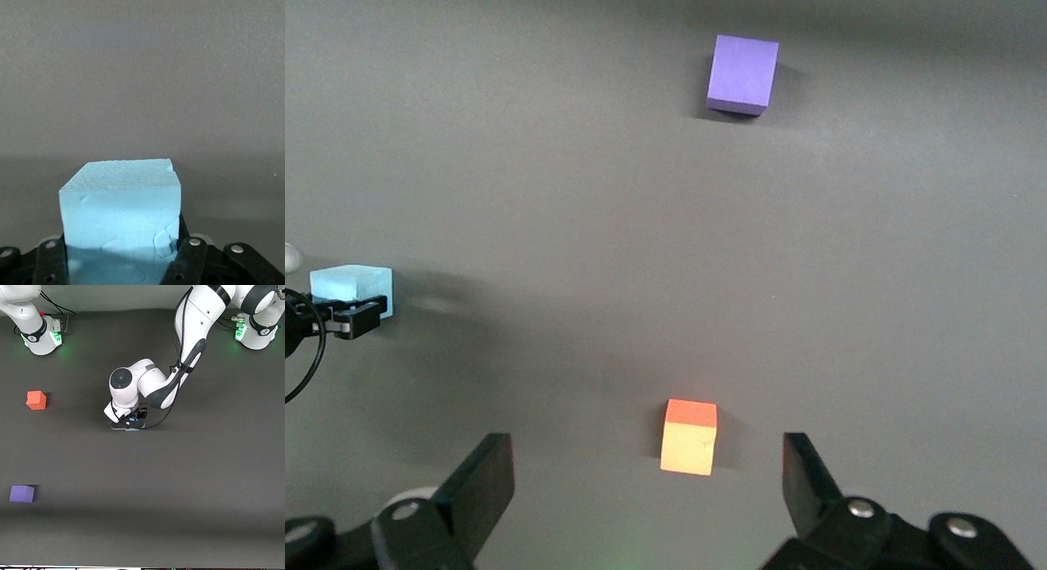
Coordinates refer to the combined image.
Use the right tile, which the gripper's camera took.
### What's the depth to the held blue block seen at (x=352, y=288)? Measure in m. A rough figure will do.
0.53

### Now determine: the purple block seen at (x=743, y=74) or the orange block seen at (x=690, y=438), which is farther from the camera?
orange block

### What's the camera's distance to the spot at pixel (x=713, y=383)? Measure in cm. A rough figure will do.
58

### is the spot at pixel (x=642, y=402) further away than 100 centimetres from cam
No.

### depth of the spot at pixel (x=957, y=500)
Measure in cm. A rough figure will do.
59

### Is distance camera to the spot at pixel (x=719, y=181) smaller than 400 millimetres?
No.

